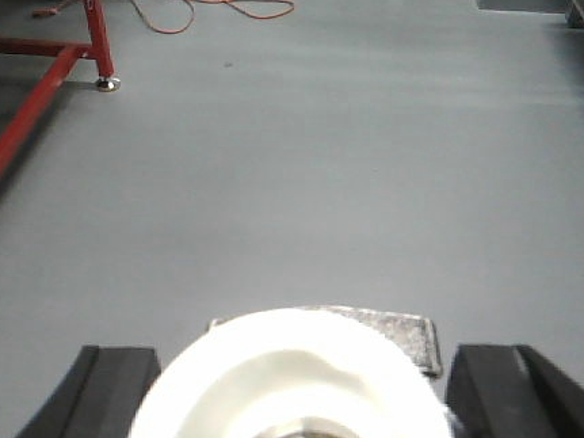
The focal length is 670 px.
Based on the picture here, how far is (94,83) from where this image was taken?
217.1 centimetres

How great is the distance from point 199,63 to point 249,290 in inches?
39.84

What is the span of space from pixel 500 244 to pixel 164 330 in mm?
843

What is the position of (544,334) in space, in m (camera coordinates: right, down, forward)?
(0.558, 0.255, 1.484)

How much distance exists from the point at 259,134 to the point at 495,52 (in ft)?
3.082

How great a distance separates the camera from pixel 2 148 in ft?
5.650

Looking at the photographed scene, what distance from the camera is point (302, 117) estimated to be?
2.055 m

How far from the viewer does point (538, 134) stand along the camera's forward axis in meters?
1.999

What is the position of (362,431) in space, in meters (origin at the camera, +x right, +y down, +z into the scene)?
(0.011, 0.034, 0.107)

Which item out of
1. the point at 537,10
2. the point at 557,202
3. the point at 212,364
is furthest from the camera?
the point at 537,10

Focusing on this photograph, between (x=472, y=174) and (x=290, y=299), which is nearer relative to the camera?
(x=290, y=299)

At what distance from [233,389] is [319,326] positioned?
0.056 feet

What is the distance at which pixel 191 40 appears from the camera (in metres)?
2.380

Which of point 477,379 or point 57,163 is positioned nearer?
point 477,379

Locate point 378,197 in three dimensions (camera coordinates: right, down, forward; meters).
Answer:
(0.234, -0.058, 1.798)

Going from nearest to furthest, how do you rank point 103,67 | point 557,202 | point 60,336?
point 60,336
point 557,202
point 103,67

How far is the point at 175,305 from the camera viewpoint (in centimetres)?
153.8

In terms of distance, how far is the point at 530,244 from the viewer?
1.678 meters

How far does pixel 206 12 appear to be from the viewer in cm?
252.0

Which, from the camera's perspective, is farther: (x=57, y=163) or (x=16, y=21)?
(x=16, y=21)

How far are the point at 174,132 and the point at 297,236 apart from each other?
0.561m

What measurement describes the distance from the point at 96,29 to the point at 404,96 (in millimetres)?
966

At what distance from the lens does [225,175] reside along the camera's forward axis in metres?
1.859
